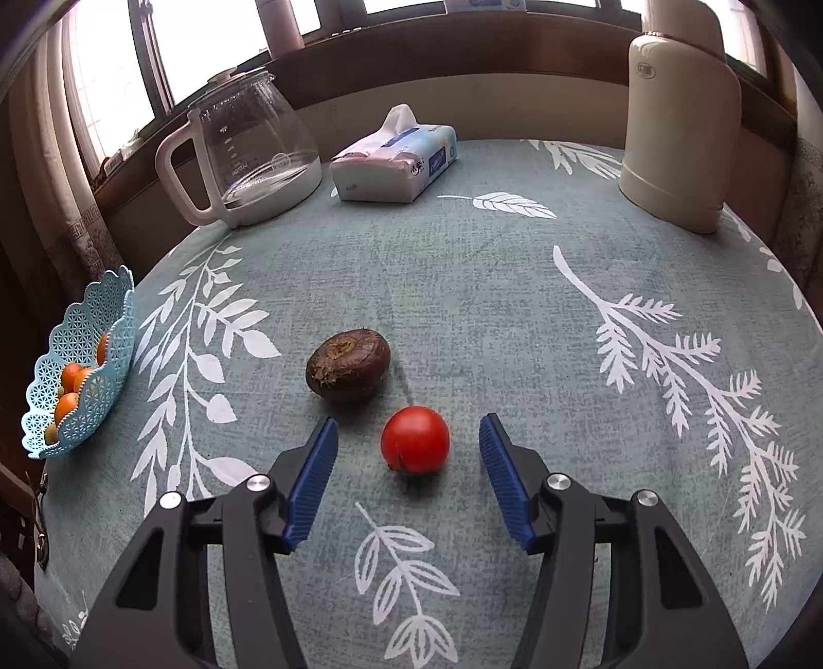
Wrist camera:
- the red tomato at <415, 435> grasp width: 1.0 inches
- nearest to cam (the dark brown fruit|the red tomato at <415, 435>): the red tomato
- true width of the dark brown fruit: 1.6 inches
